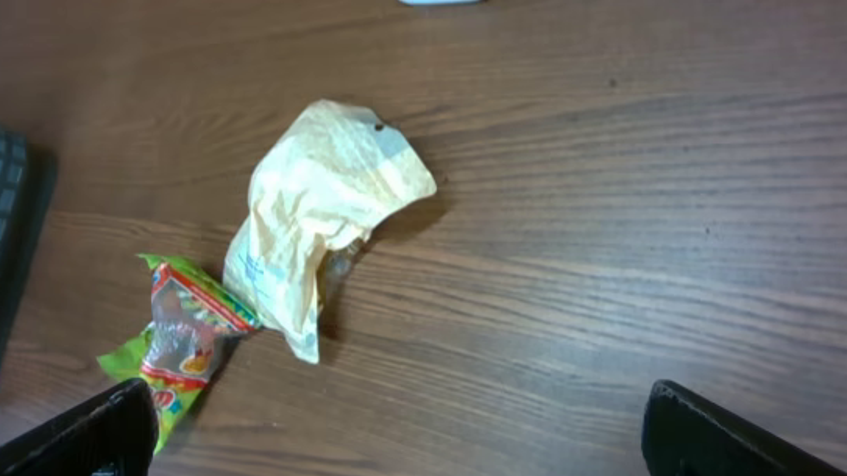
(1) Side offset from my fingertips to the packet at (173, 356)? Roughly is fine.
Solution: 185 millimeters to the left.
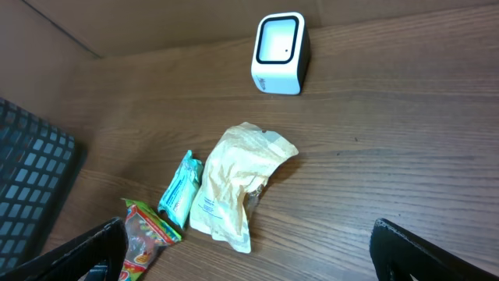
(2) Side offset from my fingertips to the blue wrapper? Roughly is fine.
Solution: 129 millimeters to the left.
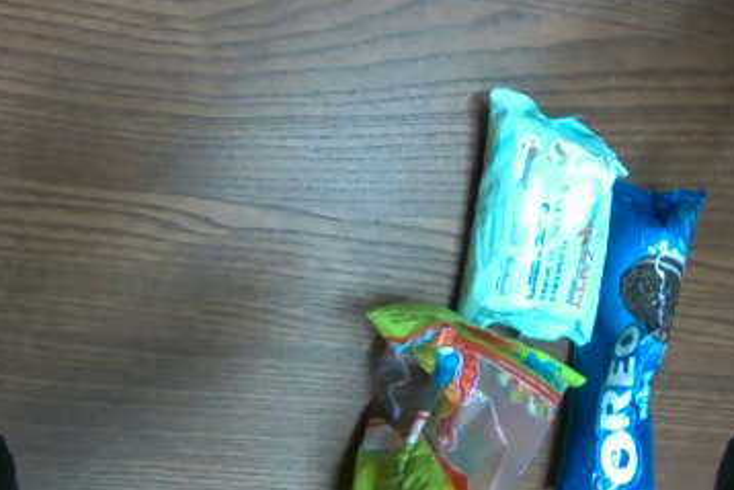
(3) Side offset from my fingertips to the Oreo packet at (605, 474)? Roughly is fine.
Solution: 133 millimeters to the right.
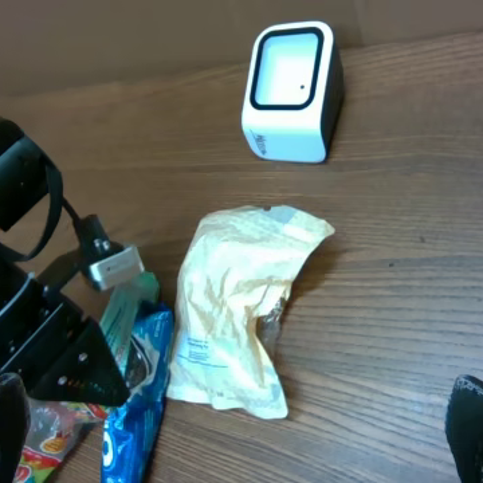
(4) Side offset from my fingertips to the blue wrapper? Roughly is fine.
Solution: 95 millimeters to the left.
